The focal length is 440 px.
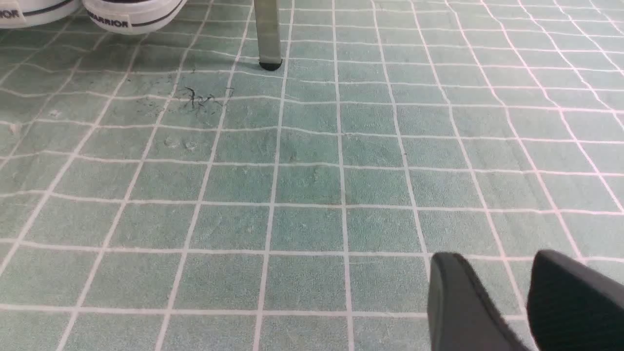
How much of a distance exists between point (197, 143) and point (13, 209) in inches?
4.87

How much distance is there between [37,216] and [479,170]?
0.973 feet

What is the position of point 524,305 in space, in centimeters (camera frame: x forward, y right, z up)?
(24.3, 11.1, -6.7)

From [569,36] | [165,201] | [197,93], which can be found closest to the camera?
[165,201]

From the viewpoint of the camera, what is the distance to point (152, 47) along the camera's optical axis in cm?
43.2

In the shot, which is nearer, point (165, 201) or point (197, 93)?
point (165, 201)

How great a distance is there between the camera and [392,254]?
26.6cm

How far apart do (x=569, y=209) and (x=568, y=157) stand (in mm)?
56

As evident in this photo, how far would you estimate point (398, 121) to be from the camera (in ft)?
1.180

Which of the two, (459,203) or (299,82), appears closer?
(459,203)

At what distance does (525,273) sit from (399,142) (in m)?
0.131

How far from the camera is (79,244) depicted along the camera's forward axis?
265 millimetres

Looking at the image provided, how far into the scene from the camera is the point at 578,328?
0.326 feet

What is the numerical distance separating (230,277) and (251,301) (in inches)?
6.64

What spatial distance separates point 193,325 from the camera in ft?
0.755

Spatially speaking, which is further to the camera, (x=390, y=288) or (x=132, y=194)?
(x=132, y=194)

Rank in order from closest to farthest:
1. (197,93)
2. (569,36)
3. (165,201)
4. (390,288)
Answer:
(390,288) → (165,201) → (197,93) → (569,36)

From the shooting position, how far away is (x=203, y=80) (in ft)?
1.291

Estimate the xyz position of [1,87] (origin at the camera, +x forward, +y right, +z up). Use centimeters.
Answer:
(37.7, -27.2, 8.2)

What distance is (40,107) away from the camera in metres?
0.358

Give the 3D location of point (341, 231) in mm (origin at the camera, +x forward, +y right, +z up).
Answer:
(277, 12, -30)

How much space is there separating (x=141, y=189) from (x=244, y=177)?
6.9cm

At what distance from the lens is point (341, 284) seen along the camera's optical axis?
0.250 m
